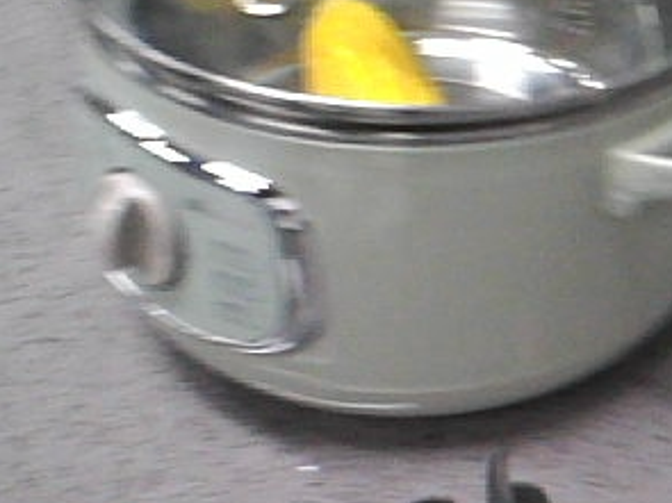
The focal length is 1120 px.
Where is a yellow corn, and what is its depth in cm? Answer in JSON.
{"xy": [363, 48], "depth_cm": 44.3}
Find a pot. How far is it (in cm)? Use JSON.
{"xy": [422, 244], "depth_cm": 33.8}
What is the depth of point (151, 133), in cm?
34.6
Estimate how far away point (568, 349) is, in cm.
38.3
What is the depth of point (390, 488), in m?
0.39
